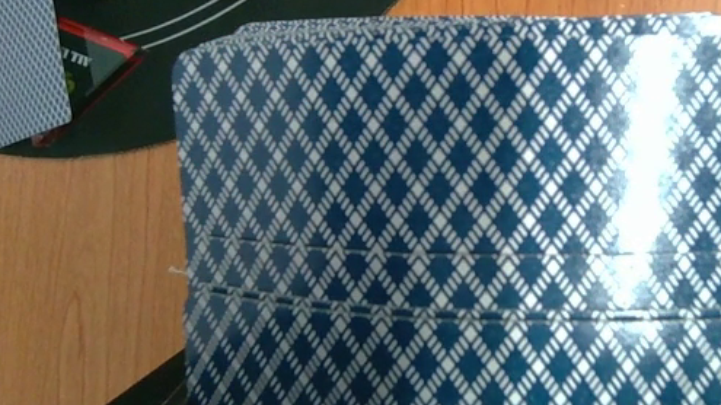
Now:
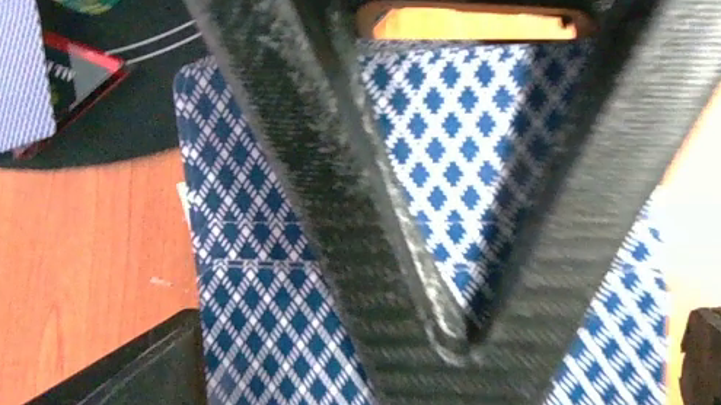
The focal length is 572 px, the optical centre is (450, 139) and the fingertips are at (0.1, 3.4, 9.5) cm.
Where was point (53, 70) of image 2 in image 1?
[68, 57]
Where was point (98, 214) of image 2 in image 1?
[117, 202]
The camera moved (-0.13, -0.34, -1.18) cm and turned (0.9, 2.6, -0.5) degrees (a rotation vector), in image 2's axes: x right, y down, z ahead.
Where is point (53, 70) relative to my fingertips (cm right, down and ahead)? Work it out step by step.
Same point in image 1: (68, 57)
Lens distortion: small
Without the rotation = (68, 57) rotated by (-0.9, -2.6, 0.5) degrees = (31, 60)
Disparity in x = 31 − 53 = -22 px
Pixels from centre = 31 − 450 = -419 px
Depth = (focal length × move right − pixels from centre × move ahead) / disparity = (572 × (-0.13) − (-419) × (-1.18)) / (-22) = (-74.36 − 494.42) / (-22) = -568.78 / (-22) = 25.9 cm
Right of the camera ≈ -18.3 cm
Down from the camera ≈ -3.2 cm
From the fingertips = (right, down, depth) − fingertips = (-18.3, -3.2, 25.9) − (0.1, 3.4, 9.5) = (-18.4, -6.6, 16.4) cm
Is that point where the fingertips would close? no
